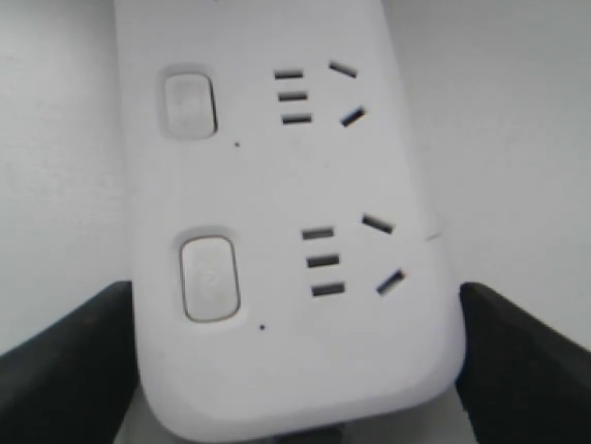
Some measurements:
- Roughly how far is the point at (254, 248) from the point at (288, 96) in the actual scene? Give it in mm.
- approximately 38 millimeters
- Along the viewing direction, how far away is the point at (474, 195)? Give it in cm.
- approximately 15.1 centimeters
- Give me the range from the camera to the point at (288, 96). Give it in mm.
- approximately 120 millimeters
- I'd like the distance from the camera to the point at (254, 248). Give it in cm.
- approximately 10.7 centimeters
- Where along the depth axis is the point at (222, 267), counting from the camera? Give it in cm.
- approximately 10.5 centimeters
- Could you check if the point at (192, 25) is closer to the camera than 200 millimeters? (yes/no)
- yes
